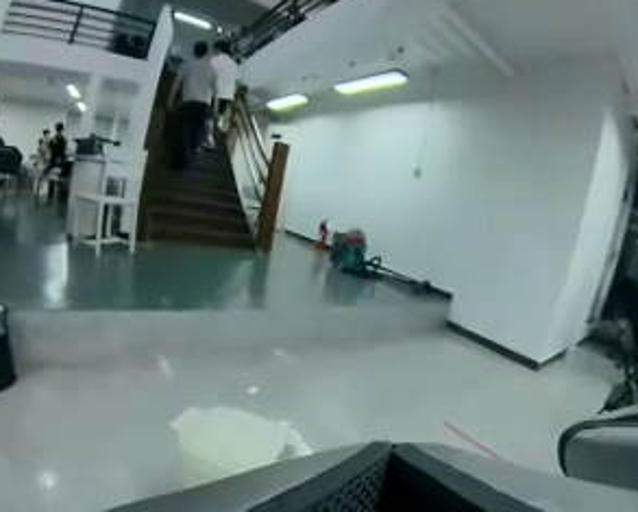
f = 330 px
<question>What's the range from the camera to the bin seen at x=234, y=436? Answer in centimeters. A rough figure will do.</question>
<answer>74</answer>
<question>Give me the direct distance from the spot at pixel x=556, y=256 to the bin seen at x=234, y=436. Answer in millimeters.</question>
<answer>2655</answer>
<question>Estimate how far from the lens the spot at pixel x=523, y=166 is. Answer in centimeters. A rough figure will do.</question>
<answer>253</answer>
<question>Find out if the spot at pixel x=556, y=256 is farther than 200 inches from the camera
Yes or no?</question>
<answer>no</answer>
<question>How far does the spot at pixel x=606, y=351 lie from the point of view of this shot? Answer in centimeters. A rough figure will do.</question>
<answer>300</answer>
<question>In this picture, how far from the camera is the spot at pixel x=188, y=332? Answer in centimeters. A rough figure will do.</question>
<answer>177</answer>
